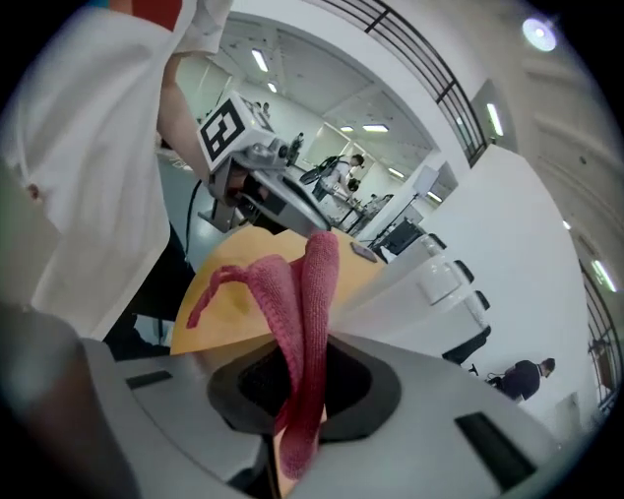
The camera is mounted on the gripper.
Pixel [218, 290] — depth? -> approx. 25.8 cm
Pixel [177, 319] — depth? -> approx. 18.1 cm
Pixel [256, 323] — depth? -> approx. 25.4 cm
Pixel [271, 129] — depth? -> approx. 15.5 cm
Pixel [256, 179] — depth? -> approx. 14.5 cm
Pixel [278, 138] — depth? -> approx. 16.4 cm
